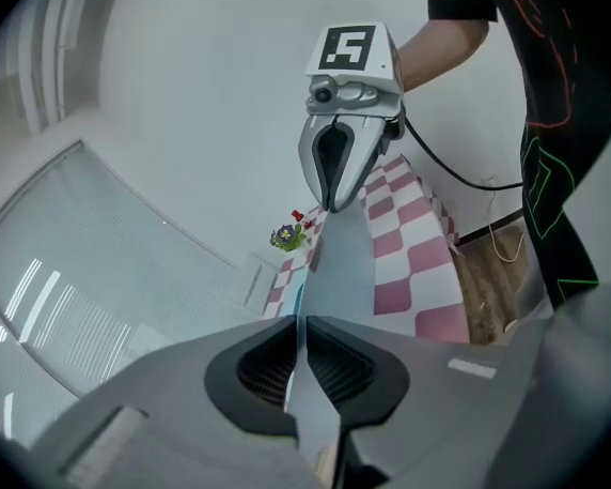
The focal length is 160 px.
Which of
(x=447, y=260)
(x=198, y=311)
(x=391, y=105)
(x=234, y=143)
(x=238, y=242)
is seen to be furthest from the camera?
(x=238, y=242)

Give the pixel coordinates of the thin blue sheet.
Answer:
(343, 262)

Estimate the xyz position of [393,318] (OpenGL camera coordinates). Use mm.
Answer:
(156, -131, -253)

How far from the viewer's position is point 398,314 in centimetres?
25.1

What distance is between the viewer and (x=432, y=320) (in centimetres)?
20.3

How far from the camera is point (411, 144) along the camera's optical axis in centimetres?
48.6

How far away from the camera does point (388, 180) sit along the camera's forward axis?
0.49 m

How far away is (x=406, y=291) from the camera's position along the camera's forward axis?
0.26 m

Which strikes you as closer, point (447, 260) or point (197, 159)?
point (447, 260)

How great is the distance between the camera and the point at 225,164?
28.14 inches

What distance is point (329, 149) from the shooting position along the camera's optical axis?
177 mm

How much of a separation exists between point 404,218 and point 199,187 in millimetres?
1030

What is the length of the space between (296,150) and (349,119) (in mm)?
558

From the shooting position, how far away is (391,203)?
420mm

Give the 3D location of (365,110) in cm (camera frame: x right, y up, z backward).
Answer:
(6.1, 13.3, -12.7)

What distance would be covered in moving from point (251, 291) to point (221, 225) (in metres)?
0.47

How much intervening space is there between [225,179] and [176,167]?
346 mm

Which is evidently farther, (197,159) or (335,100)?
(197,159)
